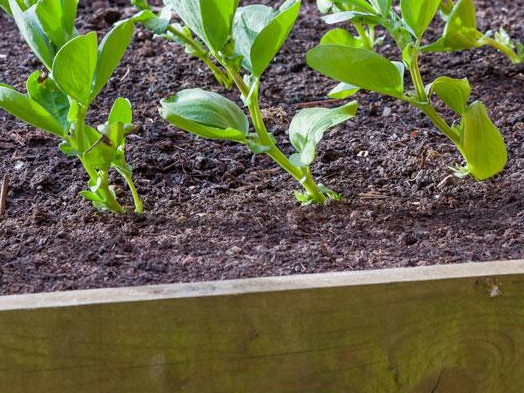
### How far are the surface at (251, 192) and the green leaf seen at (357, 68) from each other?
roughly 0.14 meters

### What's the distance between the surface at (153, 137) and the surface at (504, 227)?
roughly 0.29 meters

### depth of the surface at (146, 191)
roughly 1.47 meters

